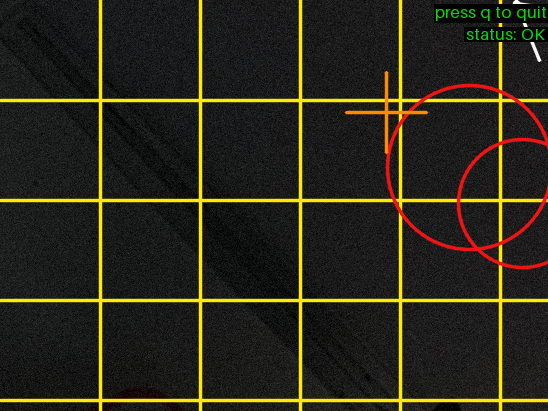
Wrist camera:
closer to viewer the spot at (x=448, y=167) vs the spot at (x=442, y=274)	the spot at (x=448, y=167)
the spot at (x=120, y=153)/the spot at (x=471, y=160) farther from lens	the spot at (x=120, y=153)
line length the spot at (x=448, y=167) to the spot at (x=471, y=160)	1.0 cm
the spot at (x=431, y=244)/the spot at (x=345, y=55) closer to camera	the spot at (x=345, y=55)
